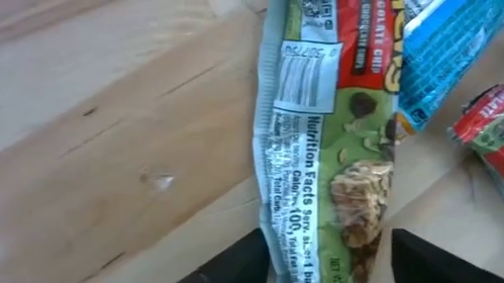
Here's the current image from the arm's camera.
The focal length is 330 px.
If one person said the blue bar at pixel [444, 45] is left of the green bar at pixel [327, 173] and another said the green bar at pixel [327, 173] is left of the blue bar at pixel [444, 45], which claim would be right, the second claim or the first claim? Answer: The second claim.
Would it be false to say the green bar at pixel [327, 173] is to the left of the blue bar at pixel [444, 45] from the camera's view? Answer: No.
